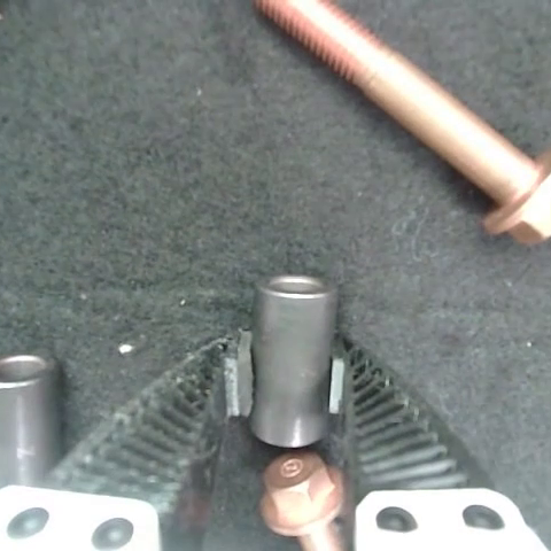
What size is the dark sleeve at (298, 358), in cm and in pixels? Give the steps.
Physical size: about 3.7 cm
Endpoints: (297, 448), (299, 276)
Apparent size = sqrt((299 - 297)^2 + (448 - 276)^2) = 172 px
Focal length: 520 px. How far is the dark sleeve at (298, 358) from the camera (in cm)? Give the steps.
Distance = focal length * physical size / apparent size = 520 * 3.7 / 172 = 11.2 cm
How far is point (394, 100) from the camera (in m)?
0.099
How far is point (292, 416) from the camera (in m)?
0.110
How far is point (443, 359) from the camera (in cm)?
11.9
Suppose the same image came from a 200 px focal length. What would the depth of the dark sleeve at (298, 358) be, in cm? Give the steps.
Distance = focal length * physical size / apparent size = 200 * 3.7 / 172 = 4.3 cm
